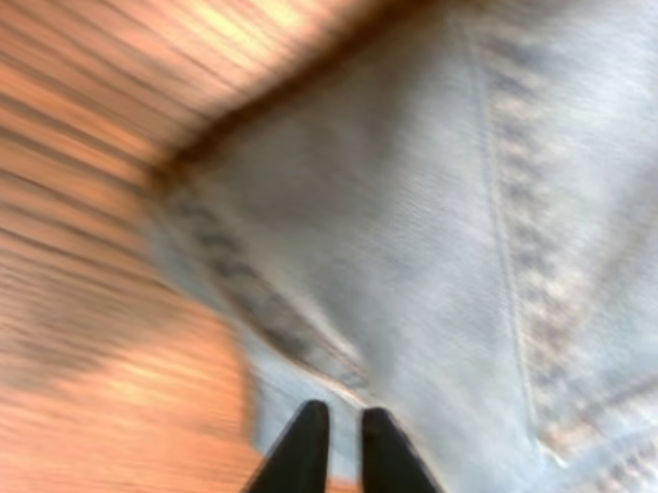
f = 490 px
Q1. How far is the spot at (47, 102) from me, looking through this camera? Reply in plain English.
A1. The spot at (47, 102) is at a depth of 10.7 cm.

Q2. I want to know how far the spot at (29, 378) is from the camera. Reply in plain English.
A2. Seen from the camera, the spot at (29, 378) lies at a depth of 13.2 cm.

Q3. Now find how far the spot at (47, 102) is from the spot at (67, 410). Reply in plain English.
A3. The vector from the spot at (67, 410) to the spot at (47, 102) has a length of 8.5 cm.

Q4. Where along the depth axis is the spot at (235, 250), counting from the camera? Reply in plain English.
A4. The distance between the lens and the spot at (235, 250) is 13.6 cm.

